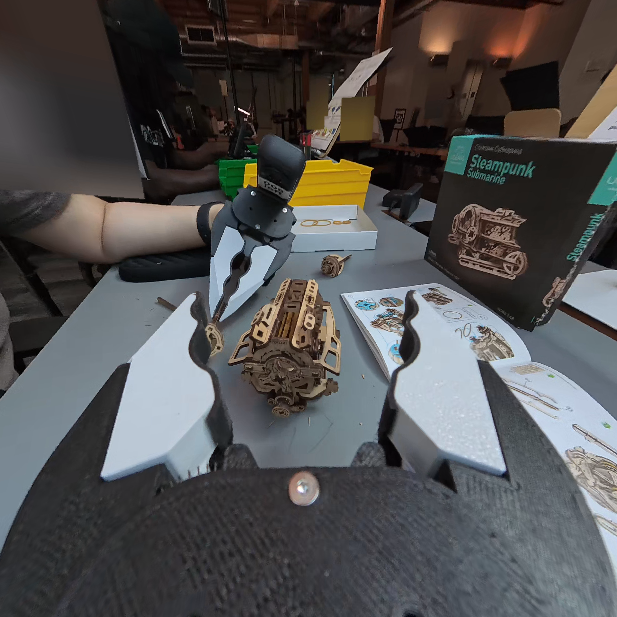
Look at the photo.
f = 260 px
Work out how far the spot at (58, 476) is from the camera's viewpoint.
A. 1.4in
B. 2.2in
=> B
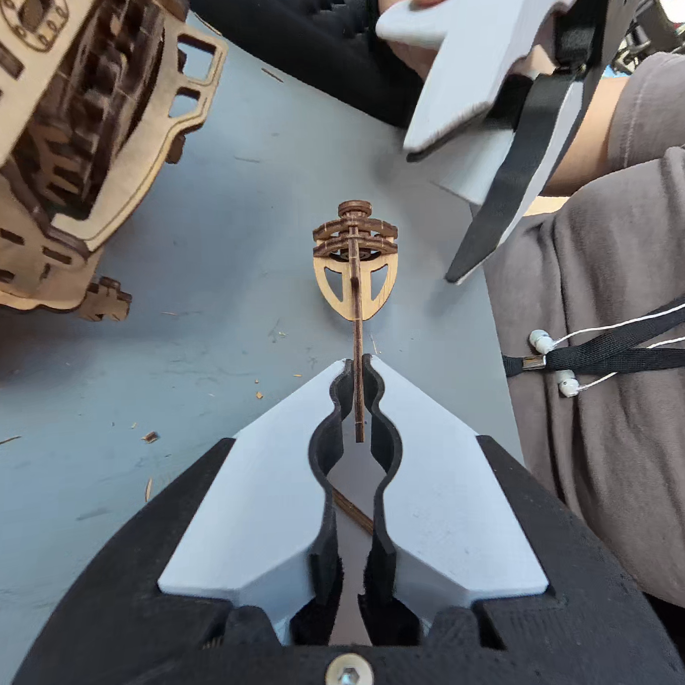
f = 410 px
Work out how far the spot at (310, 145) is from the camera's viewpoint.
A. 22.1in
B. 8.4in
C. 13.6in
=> B
